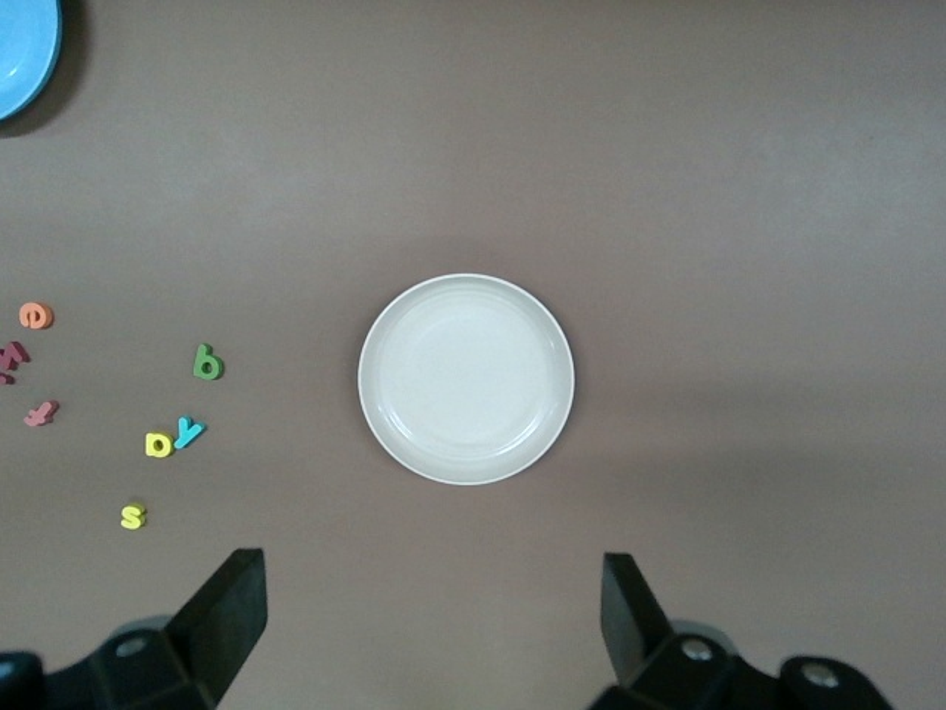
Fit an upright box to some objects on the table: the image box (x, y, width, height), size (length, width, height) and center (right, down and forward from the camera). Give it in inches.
- white plate: [358, 274, 217, 211]; [7.7, 7.6, 0.8]; [-0.2, 0.9, 21.3] in

